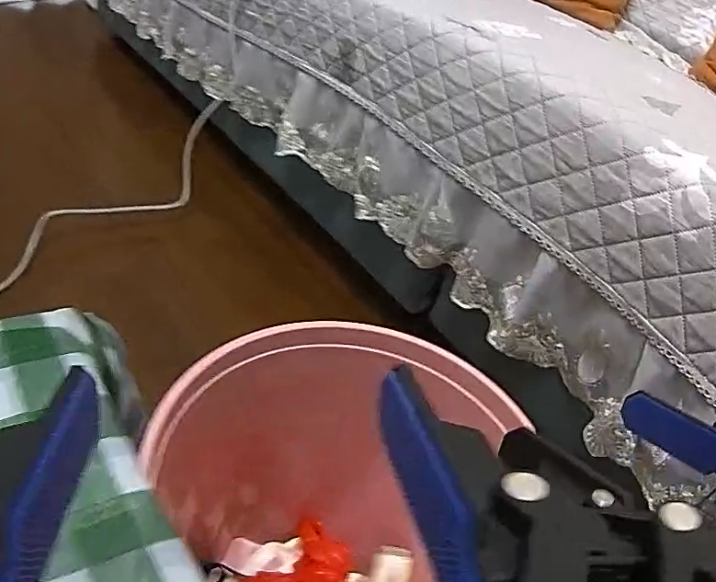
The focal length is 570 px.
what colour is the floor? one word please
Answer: brown
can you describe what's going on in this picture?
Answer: a gripper with blue fingers is held over an open pink bin with some red and pale bits of rubbish inside. next to it is a piece of furniture with a grey quilted cover and lacy trim, and a green and white checked cloth is on the left. a pale cable runs across the brown floor.
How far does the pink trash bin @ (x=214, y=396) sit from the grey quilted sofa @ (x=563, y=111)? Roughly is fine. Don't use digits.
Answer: forty-one centimetres
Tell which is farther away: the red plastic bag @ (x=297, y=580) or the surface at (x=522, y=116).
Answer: the surface at (x=522, y=116)
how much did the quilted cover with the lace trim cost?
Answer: i can't tell what it cost from a photo.
